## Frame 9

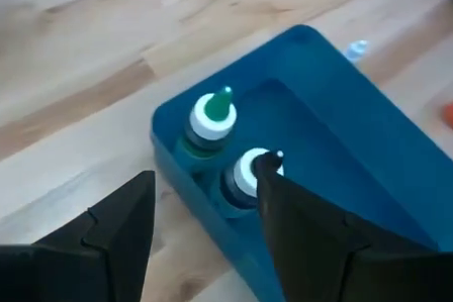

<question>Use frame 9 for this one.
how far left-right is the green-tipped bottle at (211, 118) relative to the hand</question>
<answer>0.9 cm right</answer>
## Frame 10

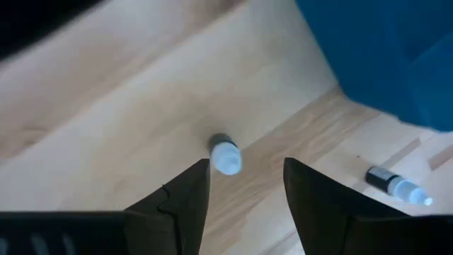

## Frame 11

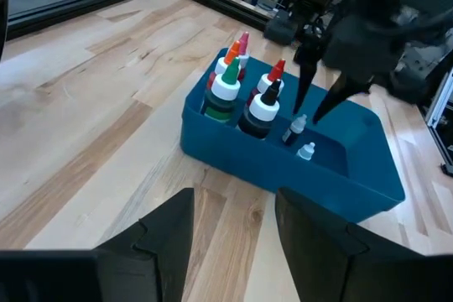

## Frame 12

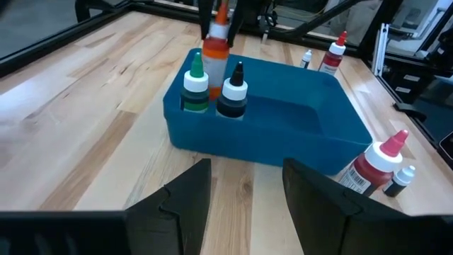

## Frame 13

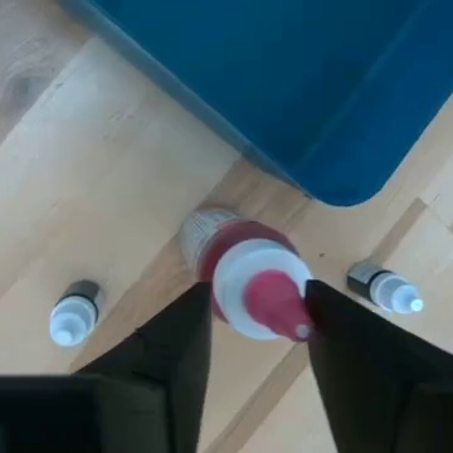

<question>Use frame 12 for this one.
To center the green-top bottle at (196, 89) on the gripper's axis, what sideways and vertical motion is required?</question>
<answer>4.6 cm left, 1.1 cm up</answer>
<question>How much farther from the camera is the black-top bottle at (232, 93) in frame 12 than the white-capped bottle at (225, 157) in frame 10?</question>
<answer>11.6 cm</answer>
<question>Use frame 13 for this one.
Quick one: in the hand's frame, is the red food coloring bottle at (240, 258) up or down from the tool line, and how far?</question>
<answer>0.9 cm up</answer>
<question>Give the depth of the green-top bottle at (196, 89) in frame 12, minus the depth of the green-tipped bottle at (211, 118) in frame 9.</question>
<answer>5.1 cm</answer>
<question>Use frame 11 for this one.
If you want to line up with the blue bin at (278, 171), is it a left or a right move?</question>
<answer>Right</answer>
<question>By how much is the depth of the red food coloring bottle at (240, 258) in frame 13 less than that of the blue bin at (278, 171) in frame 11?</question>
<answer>18.1 cm</answer>
